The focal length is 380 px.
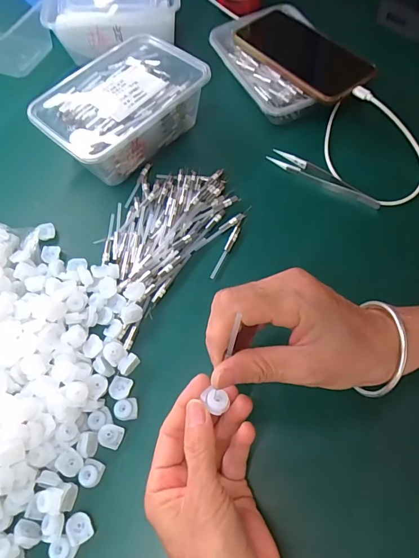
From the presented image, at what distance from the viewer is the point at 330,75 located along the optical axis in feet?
1.43

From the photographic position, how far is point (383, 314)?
0.824 ft

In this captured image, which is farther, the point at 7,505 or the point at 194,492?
the point at 7,505

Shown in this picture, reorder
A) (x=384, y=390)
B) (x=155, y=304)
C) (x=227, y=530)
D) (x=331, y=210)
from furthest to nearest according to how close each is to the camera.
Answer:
1. (x=331, y=210)
2. (x=155, y=304)
3. (x=384, y=390)
4. (x=227, y=530)

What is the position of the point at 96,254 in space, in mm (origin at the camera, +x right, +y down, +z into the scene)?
(-111, -24, 376)

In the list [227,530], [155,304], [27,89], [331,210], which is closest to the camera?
[227,530]

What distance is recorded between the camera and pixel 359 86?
0.40 m

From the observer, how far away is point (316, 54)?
1.457ft

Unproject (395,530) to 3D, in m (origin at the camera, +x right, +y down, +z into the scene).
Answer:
(0.126, 0.171, 0.260)

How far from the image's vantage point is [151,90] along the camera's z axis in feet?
1.30

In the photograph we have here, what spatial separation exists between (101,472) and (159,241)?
201 mm

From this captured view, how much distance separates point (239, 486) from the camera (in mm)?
259

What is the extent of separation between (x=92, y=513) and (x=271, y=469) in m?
0.13

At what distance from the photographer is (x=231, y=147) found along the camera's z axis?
1.431 feet

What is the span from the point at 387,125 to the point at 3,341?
423 mm

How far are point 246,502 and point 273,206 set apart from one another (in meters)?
0.27

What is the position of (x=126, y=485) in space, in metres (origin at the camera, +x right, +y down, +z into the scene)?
(-0.063, 0.156, 0.288)

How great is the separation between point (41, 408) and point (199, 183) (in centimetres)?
25.4

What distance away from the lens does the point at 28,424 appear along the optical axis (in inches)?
11.10

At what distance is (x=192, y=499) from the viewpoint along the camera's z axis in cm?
21.6

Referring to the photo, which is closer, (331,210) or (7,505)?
(7,505)

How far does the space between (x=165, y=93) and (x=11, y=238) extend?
217 mm
